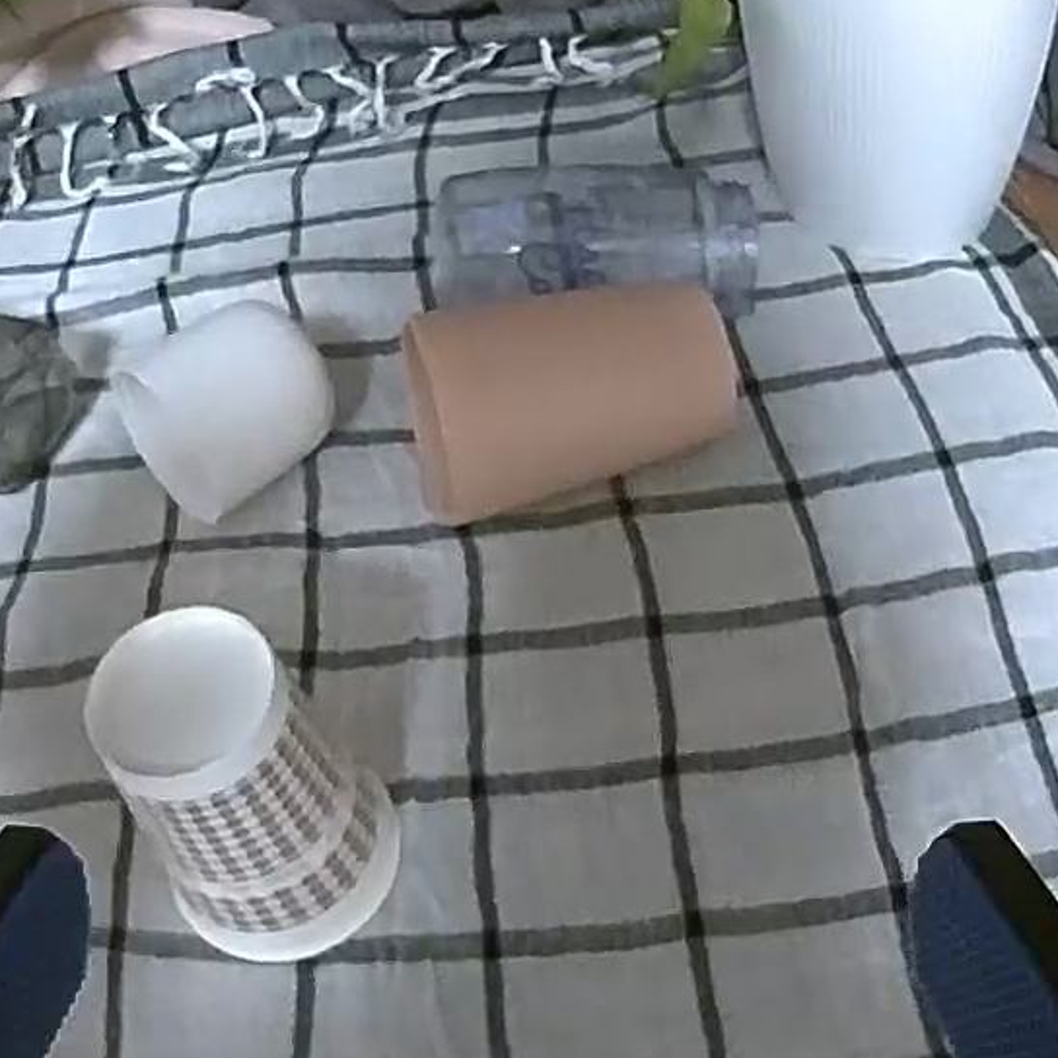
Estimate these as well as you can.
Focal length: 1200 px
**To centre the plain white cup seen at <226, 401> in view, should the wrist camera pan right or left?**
left

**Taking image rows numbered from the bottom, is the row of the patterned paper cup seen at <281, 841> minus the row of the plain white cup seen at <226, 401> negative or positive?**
negative

